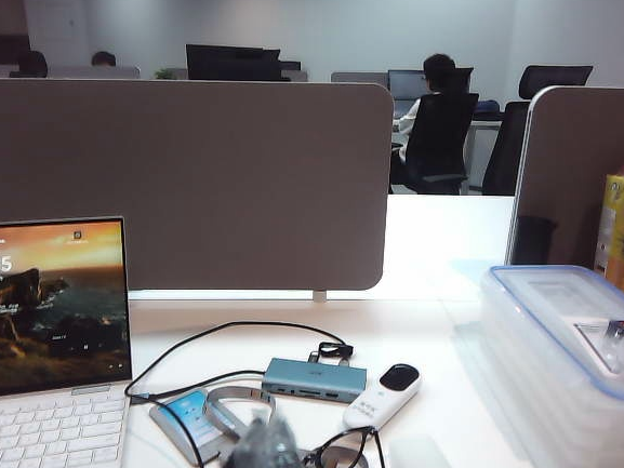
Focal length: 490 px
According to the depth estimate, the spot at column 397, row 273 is 916 mm from the camera.
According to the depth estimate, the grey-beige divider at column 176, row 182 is 724 mm from the camera.
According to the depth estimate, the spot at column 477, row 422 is 533 mm from the camera.
